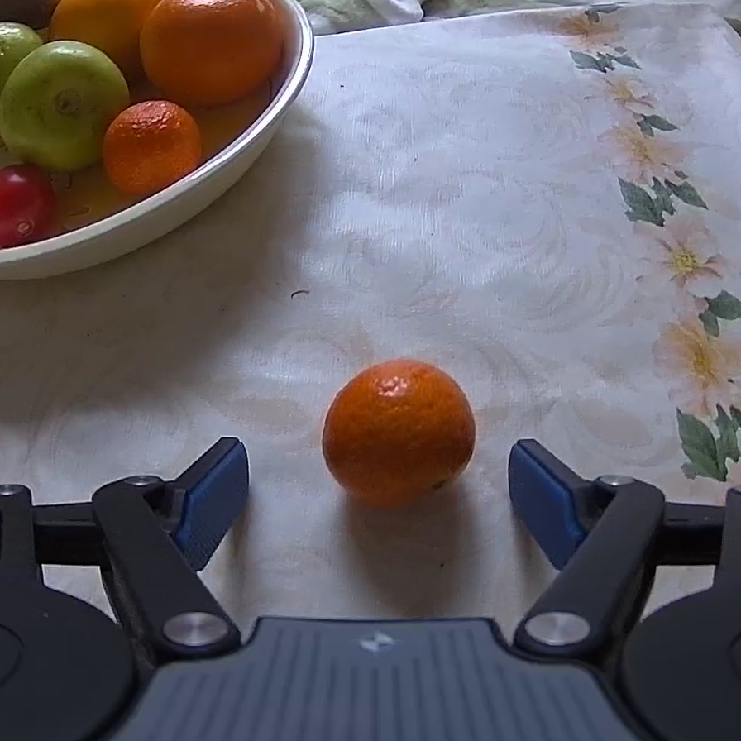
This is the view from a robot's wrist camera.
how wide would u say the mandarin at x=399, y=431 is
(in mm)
37 millimeters
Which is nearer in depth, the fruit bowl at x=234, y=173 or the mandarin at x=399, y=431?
the mandarin
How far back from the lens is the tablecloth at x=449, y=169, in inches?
9.0 inches
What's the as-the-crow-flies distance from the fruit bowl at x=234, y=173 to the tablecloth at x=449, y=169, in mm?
81 millimeters
